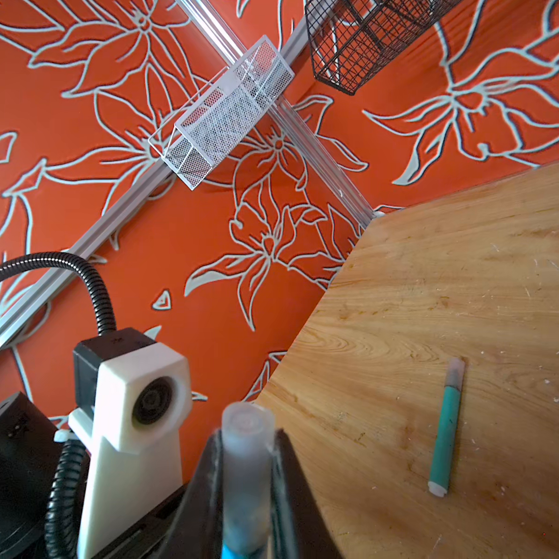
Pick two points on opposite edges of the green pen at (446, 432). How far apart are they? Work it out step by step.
Real span ~ 13.2 cm
Edges: (436, 495), (459, 359)
Span in the image = sqrt((459 - 436)**2 + (495 - 359)**2) = 138 px
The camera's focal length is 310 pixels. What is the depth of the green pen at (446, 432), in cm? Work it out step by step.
Depth = focal length * real span / span in the image = 310 * 13.2 / 138 = 29.7 cm
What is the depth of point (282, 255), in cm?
72.6
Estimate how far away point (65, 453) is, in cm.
14.4
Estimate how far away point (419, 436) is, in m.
0.333
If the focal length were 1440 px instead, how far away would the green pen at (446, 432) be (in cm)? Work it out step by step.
Depth = focal length * real span / span in the image = 1440 * 13.2 / 138 = 137.7 cm
